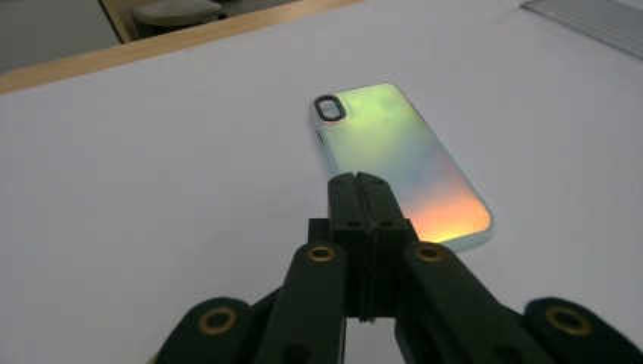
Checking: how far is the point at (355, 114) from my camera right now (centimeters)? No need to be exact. Approx. 26cm.
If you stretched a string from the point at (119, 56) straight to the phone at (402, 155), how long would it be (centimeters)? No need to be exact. Approx. 34cm.
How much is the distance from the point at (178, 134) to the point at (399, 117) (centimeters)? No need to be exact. Approx. 17cm.
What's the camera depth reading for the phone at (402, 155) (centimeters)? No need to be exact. Approx. 23cm.
